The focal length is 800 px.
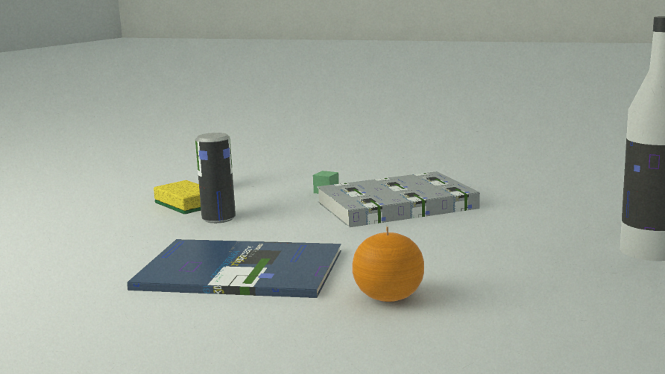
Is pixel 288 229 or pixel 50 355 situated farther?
pixel 288 229

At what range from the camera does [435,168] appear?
152.5cm

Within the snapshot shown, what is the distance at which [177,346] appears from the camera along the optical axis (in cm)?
82.9

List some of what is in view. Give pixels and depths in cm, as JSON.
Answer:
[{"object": "can", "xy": [215, 177], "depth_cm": 121.4}, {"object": "sponge", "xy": [179, 197], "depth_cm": 129.1}, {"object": "book", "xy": [396, 198], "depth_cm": 123.5}]

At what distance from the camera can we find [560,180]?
1.403 m

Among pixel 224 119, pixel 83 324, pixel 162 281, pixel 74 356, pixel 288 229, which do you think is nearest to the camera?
pixel 74 356

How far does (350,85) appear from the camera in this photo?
8.749 ft

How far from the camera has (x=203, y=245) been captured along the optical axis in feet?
3.623

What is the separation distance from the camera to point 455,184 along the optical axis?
130.2cm

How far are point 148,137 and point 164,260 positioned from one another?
0.926 metres

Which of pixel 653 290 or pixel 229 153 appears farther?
pixel 229 153

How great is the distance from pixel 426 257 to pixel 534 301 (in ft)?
0.612

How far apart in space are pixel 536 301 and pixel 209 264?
40.9 cm

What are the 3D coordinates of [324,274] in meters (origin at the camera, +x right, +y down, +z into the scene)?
(-0.010, 0.108, 0.981)

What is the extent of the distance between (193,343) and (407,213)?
0.478m

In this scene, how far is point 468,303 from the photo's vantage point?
90.7 centimetres

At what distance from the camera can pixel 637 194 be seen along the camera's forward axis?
100.6 cm

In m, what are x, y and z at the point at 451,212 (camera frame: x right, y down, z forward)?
(0.185, 0.040, 1.244)
